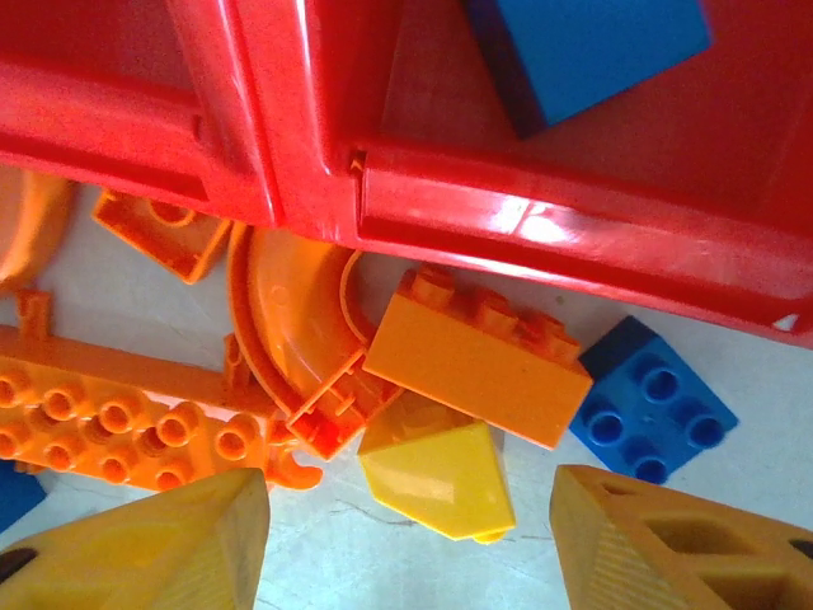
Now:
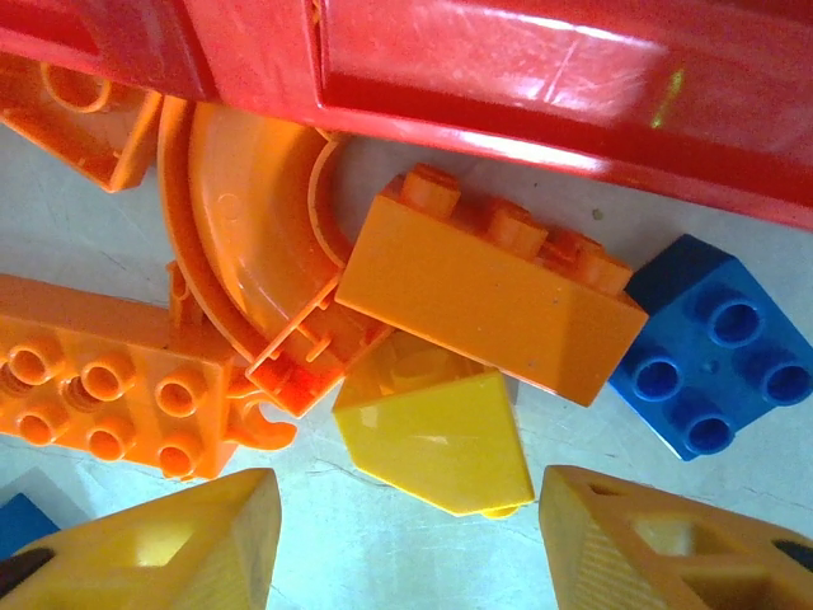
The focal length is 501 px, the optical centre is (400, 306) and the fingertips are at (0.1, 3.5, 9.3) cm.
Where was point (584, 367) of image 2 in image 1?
[549, 419]
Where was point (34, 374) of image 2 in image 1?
[119, 424]
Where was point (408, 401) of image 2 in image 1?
[416, 446]
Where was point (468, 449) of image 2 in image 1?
[463, 484]
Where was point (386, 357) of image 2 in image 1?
[397, 413]
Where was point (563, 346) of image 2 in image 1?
[531, 402]
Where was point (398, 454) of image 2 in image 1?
[407, 488]
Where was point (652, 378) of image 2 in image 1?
[603, 427]
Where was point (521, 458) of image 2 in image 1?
[505, 491]
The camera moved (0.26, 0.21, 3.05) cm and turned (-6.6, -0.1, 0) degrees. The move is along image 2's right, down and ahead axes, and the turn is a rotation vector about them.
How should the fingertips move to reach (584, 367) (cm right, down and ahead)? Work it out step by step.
In image 1: (549, 419)
Lens distortion: small
With the camera's turn undone = (549, 419) rotated by (6.6, 0.1, 0) degrees = (547, 360)
Parallax in x = 547 - 584 = -37 px
Pixels from centre = 547 - 400 = 147 px
Depth = (focal length × move right - pixels from centre × move ahead) / parallax = (501 × 0.26 - 147 × 3.05) / (-37) = (130.26 - 448.35) / (-37) = -318.09 / (-37) = 8.6 cm
Right of the camera = (x - centre x) × depth / focal length = (584 - 400) × 8.6 / 501 = 3.2 cm
Down from the camera = (y - centre y) × depth / focal length = (367 - 306) × 8.6 / 501 = 1.0 cm
From the fingertips = (right, down, depth) - fingertips = (3.2, 1.0, 8.6) - (0.1, 3.5, 9.3) = (3.1, -2.5, -0.7) cm
Would the fingertips close on that exact spot? no
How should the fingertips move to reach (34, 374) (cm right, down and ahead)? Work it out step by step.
In image 1: (119, 424)
Lens distortion: small
With the camera's turn undone = (119, 424) rotated by (6.6, 0.1, 0) degrees = (126, 364)
Parallax in x = 126 - 34 = 92 px
Pixels from centre = 126 - 400 = -274 px
Depth = (focal length × move right - pixels from centre × move ahead) / parallax = (501 × 0.26 - (-274) × 3.05) / 92 = (130.26 - (-835.7)) / 92 = 965.96 / 92 = 10.5 cm
Right of the camera = (x - centre x) × depth / focal length = (34 - 400) × 10.5 / 501 = -7.7 cm
Down from the camera = (y - centre y) × depth / focal length = (374 - 306) × 10.5 / 501 = 1.4 cm
From the fingertips = (right, down, depth) - fingertips = (-7.7, 1.4, 10.5) - (0.1, 3.5, 9.3) = (-7.8, -2.1, 1.2) cm
Would the fingertips close on that exact spot? no
